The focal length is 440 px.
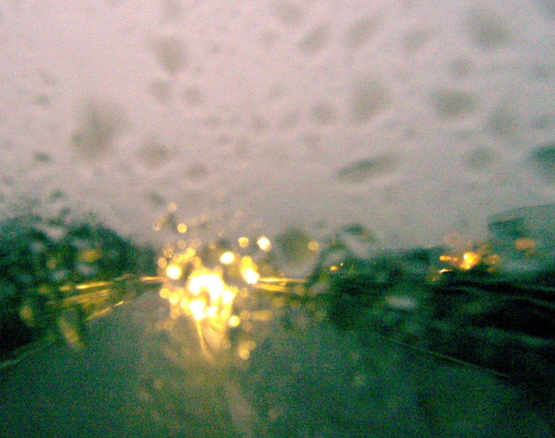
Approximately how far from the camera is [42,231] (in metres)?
26.2

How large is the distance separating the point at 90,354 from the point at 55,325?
17.6ft

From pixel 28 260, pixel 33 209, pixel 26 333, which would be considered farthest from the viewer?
pixel 33 209

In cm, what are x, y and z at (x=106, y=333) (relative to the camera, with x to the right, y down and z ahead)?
(-487, 319, 1149)

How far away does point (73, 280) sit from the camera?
27.8 m

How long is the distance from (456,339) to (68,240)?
1326 inches

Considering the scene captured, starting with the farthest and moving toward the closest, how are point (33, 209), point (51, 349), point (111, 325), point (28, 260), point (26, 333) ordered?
1. point (33, 209)
2. point (28, 260)
3. point (111, 325)
4. point (26, 333)
5. point (51, 349)

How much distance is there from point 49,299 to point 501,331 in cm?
1194

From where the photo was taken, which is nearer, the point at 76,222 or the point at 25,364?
the point at 25,364

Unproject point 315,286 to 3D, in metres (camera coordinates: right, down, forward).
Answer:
(1.40, 2.98, 20.13)

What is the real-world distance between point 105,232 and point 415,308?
3377 cm

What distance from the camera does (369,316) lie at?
14678mm

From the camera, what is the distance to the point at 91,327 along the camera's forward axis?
12.9m

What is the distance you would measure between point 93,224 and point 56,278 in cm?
1432

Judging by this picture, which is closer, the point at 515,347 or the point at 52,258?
the point at 515,347

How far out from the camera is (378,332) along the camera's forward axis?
37.0 ft

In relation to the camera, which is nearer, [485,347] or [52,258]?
[485,347]

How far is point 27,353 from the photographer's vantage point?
8.26m

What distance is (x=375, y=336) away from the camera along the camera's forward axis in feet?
36.9

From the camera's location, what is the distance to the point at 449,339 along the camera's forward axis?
33.9ft

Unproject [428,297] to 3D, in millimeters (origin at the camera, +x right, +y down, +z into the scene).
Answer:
(3188, 1819, 10943)

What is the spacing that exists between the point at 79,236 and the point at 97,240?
3199 millimetres

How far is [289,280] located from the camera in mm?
23922
